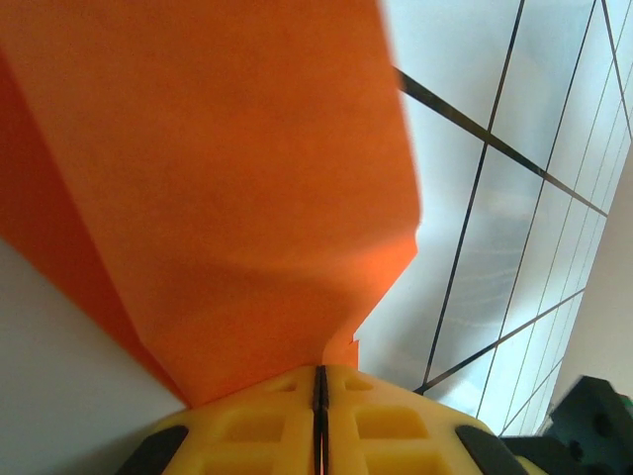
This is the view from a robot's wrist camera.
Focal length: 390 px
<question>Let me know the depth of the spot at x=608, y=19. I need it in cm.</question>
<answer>23.5 centimetres</answer>
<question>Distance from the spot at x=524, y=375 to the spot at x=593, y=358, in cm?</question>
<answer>34.0 centimetres</answer>
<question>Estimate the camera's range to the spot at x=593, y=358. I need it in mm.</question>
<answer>575 millimetres</answer>
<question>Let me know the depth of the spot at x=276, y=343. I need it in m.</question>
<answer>0.081 metres</answer>
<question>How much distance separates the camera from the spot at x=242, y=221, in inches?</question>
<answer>2.7 inches</answer>
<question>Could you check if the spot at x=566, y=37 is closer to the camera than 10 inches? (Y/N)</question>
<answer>Y</answer>
